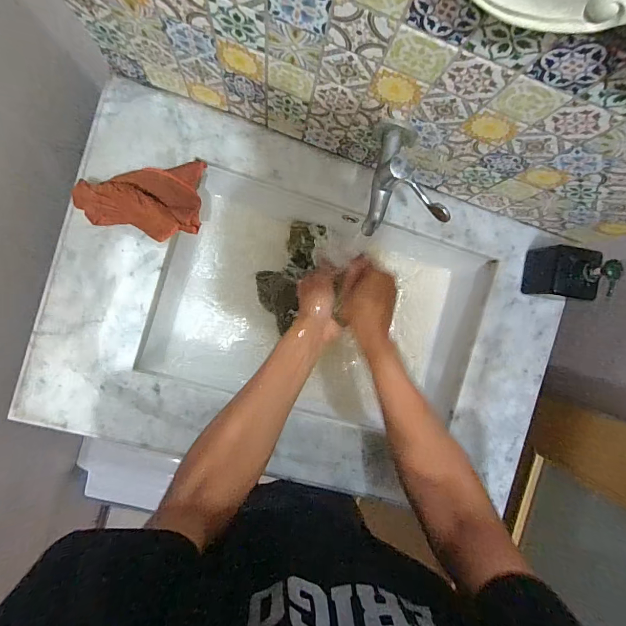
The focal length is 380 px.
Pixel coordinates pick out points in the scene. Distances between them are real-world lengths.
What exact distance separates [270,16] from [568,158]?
0.301 metres

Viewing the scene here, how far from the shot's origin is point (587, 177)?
388 mm

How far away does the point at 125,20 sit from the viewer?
370 millimetres

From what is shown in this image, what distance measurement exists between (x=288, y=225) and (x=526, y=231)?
36.8cm

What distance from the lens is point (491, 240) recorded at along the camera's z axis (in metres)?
0.544

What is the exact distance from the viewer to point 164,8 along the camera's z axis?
0.331 meters

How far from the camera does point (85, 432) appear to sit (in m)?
0.497

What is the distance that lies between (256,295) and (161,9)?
398mm

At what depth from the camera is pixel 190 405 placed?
506 millimetres

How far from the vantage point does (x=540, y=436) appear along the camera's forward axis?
0.641 metres

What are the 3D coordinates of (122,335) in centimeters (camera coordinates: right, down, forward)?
(-24.5, 2.8, 49.3)

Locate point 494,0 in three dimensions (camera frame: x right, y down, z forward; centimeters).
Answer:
(10.0, -17.2, 20.5)

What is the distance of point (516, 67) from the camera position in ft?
0.890

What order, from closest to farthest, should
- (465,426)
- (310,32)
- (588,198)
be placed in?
(310,32), (588,198), (465,426)

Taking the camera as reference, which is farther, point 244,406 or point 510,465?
point 510,465

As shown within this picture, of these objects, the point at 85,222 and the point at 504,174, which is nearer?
the point at 504,174

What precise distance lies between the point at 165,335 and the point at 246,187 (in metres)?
0.272

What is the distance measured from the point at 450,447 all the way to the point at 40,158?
605 millimetres

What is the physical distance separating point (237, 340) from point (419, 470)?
36.4 cm

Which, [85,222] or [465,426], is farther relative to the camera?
[465,426]

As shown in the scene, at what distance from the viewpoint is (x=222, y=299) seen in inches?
25.32

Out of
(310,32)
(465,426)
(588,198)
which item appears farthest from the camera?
(465,426)

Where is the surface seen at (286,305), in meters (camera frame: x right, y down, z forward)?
(-0.044, -0.013, 0.634)
